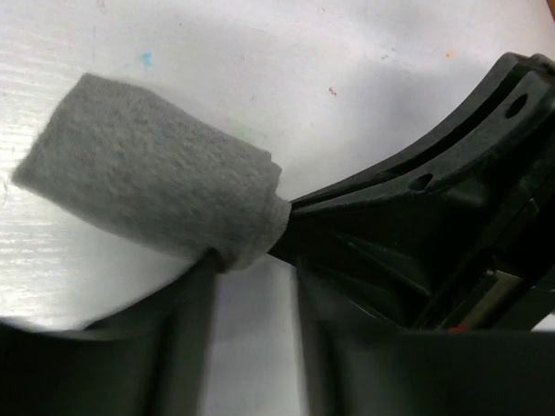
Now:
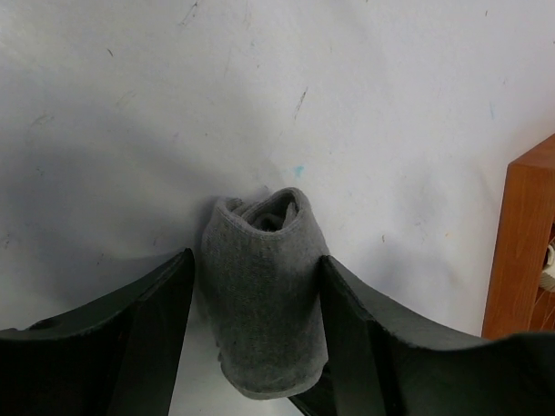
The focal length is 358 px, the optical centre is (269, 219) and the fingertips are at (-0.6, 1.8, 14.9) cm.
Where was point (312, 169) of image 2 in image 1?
[164, 51]
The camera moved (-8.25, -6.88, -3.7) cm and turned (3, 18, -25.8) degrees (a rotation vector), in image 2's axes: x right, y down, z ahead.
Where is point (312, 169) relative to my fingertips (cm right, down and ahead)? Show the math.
Same point in image 1: (164, 51)
Lens distortion: small
Without the rotation = (164, 51) rotated by (-3, -18, 25.8) degrees = (128, -2)
Disparity in x = 128 - 312 = -184 px
Pixels from centre = 128 - 269 = -141 px
Depth = (focal length × move right - pixels from centre × move ahead) / disparity = (358 × (-8.25) - (-141) × (-3.7)) / (-184) = (-2953.5 - 521.7) / (-184) = -3475.2 / (-184) = 18.9 cm
Right of the camera = (x - centre x) × depth / focal length = (312 - 269) × 18.9 / 358 = 2.3 cm
Down from the camera = (y - centre y) × depth / focal length = (169 - 219) × 18.9 / 358 = -2.6 cm
Offset = (right, down, depth) - fingertips = (2.3, -2.6, 18.9) - (-0.6, 1.8, 14.9) = (2.9, -4.4, 4.0) cm
Between the fingers? no
